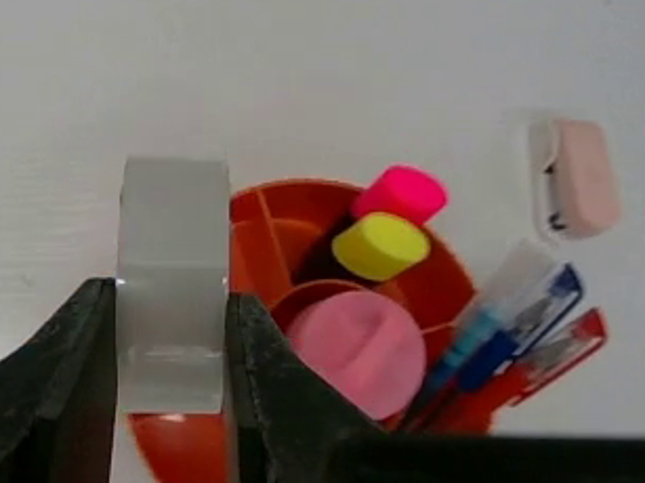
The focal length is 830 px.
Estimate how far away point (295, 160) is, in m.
0.433
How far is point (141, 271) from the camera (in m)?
0.144
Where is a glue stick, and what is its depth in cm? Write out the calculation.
Location: (356, 351)
Endpoints: (314, 303), (418, 389)
Span in pixels = sqrt((418 - 314)^2 + (389 - 303)^2) = 135 px
Real span ≈ 4.2 cm
Depth = focal length * real span / span in pixels = 830 * 4.2 / 135 = 25.8 cm
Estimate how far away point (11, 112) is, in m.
0.420
